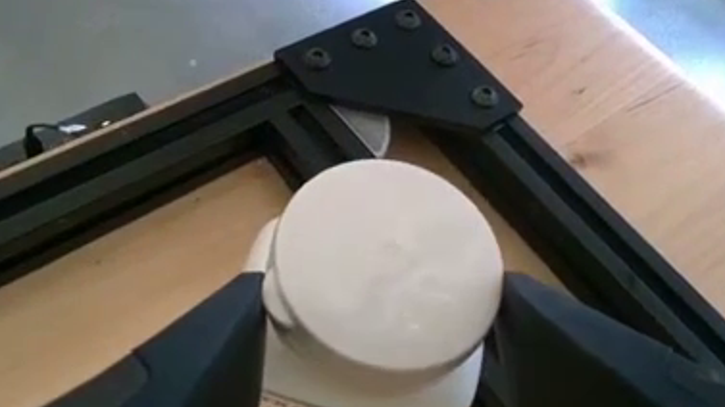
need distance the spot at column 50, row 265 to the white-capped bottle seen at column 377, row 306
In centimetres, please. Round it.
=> Somewhere around 12 cm.
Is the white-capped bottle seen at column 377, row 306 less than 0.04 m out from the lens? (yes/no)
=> No
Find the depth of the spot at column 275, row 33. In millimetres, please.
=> Estimated at 1389 mm.
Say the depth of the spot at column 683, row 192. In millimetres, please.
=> I'd say 238 mm.
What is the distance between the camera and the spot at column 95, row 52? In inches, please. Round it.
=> It's 49 in away.
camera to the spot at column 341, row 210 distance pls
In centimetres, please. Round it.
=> Looks like 11 cm.
